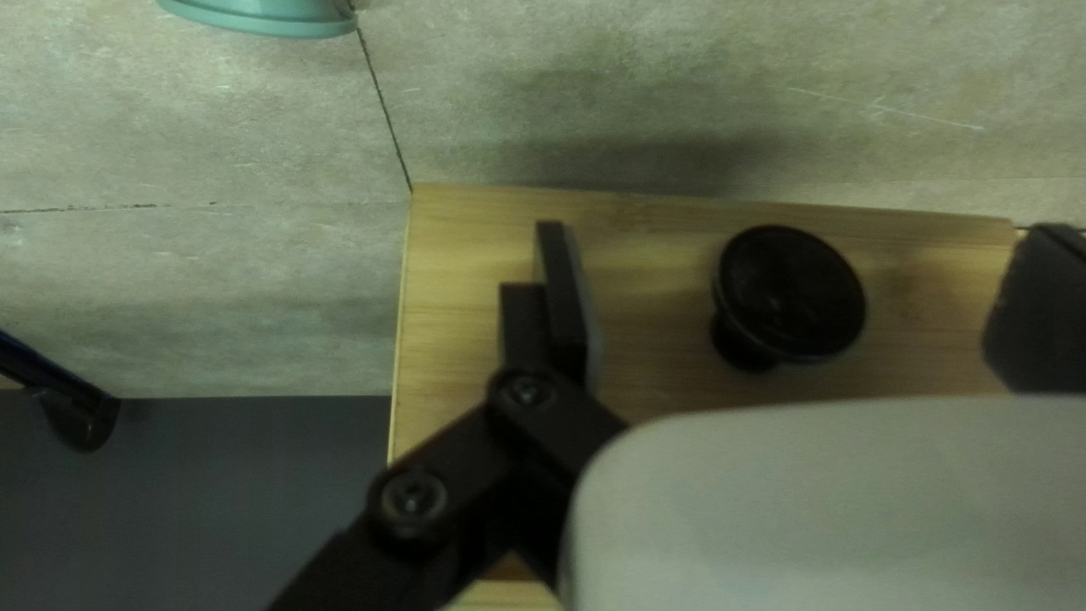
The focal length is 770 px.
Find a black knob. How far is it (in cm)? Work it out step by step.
Pixel: (792, 295)
Edges: (713, 298), (865, 298)
Size in pixels = 865 − 713 = 152 px
Real size ≈ 3.1 cm
Distance from the camera = focal length × real size ÷ size in pixels = 770 × 3.1 ÷ 152 = 15.7 cm
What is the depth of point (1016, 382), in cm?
14.5
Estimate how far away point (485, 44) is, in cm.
26.1
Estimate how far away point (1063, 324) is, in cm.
13.4
